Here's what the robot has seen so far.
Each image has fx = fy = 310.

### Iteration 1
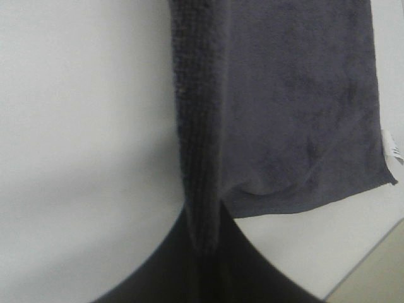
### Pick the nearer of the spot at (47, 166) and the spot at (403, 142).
The spot at (47, 166)

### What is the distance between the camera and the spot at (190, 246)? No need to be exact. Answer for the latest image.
About 3 inches

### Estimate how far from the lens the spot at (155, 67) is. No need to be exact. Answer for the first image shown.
About 7 inches


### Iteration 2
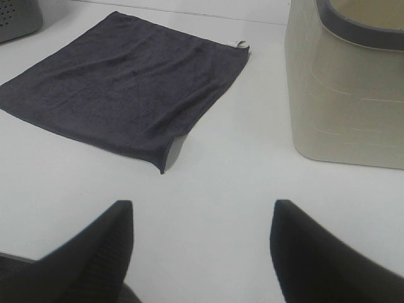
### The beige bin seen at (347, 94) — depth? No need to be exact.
About 13 inches

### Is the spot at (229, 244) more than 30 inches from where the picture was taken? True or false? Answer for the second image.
False

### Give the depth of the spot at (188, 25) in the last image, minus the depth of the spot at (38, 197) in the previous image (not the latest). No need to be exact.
20 inches

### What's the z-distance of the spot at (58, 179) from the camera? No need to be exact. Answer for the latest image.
About 17 inches

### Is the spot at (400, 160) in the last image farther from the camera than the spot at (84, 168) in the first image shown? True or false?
True

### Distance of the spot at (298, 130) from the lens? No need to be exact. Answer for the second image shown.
About 17 inches

